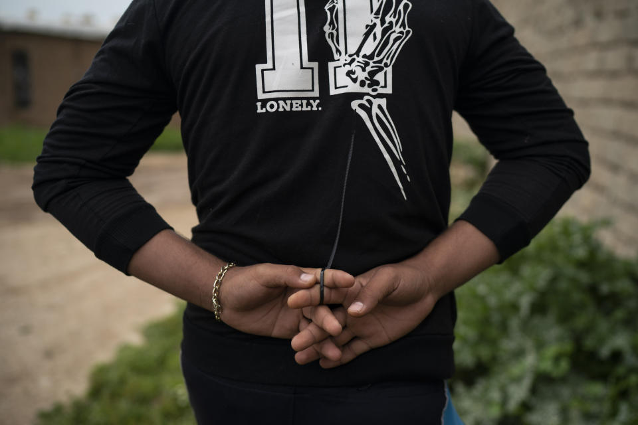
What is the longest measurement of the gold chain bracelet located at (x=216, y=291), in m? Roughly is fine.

0.07

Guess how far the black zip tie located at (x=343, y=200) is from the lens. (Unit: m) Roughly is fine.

1.04

